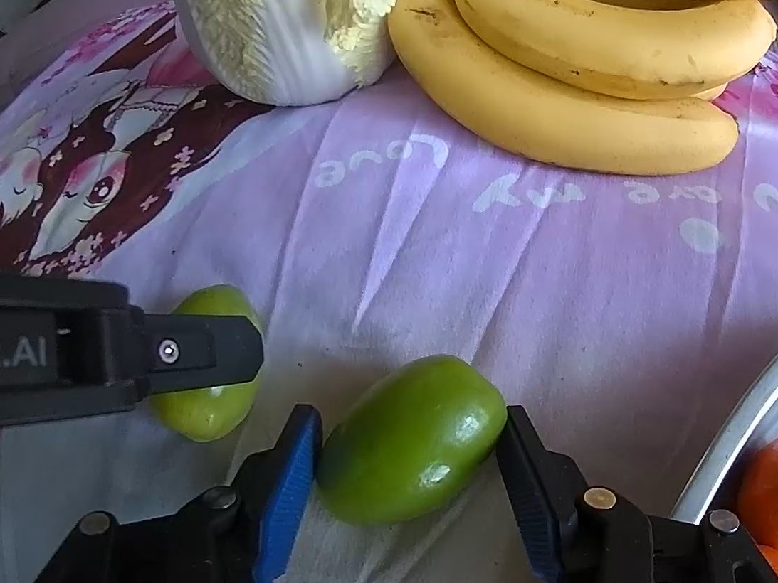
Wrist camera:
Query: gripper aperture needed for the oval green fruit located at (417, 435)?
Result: 0.034 m.
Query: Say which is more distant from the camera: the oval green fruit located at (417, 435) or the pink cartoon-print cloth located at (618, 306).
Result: The pink cartoon-print cloth.
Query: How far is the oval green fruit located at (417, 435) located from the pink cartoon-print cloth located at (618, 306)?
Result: 0.083 m.
